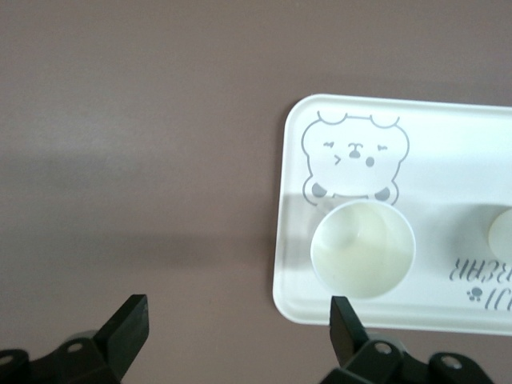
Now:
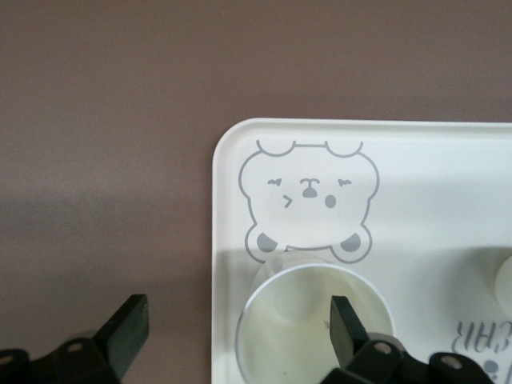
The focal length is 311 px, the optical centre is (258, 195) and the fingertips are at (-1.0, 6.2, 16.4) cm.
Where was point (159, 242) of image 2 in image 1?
[238, 185]
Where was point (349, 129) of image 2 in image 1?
[390, 106]
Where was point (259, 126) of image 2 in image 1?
[321, 100]
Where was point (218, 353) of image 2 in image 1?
[277, 269]
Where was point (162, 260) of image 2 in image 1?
[239, 199]
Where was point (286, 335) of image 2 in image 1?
[330, 258]
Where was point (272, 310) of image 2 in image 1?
[320, 241]
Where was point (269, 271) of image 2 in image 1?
[324, 210]
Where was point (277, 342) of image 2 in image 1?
[323, 261]
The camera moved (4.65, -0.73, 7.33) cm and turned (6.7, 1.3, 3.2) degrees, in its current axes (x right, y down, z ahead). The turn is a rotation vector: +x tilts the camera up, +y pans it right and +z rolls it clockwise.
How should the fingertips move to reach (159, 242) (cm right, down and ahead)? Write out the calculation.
Same point in image 1: (238, 185)
Lens distortion: small
With the camera's turn undone = (238, 185) rotated by (-6.7, -1.3, -3.2) degrees = (231, 223)
Parallax in x = 231 − 159 = 72 px
Pixels from centre = 231 − 258 = -27 px
Depth = (focal length × move right − pixels from centre × move ahead) / parallax = (311 × 4.65 − (-27) × 7.33) / 72 = (1446.15 − (-197.91)) / 72 = 1644.06 / 72 = 22.8 cm
Right of the camera = (x − centre x) × depth / focal length = (159 − 258) × 22.8 / 311 = -7.3 cm
Down from the camera = (y − centre y) × depth / focal length = (242 − 195) × 22.8 / 311 = 3.4 cm
Offset = (right, down, depth) − fingertips = (-7.3, 3.4, 22.8) − (-1.0, 6.2, 16.4) = (-6.3, -2.8, 6.4) cm
Between the fingers? no
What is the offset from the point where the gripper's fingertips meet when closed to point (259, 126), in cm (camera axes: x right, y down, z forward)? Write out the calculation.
Same point in image 1: (321, 100)
Lens distortion: small
With the camera's turn undone = (321, 100) rotated by (-6.7, -1.3, -3.2) degrees = (308, 136)
Parallax in x = 308 − 259 = 49 px
Pixels from centre = 308 − 258 = 50 px
Depth = (focal length × move right − pixels from centre × move ahead) / parallax = (311 × 4.65 − 50 × 7.33) / 49 = (1446.15 − 366.5) / 49 = 1079.65 / 49 = 22.0 cm
Right of the camera = (x − centre x) × depth / focal length = (259 − 258) × 22.0 / 311 = 0.1 cm
Down from the camera = (y − centre y) × depth / focal length = (126 − 195) × 22.0 / 311 = -4.9 cm
Offset = (right, down, depth) − fingertips = (0.1, -4.9, 22.0) − (-1.0, 6.2, 16.4) = (1.1, -11.1, 5.6) cm
Between the fingers? no
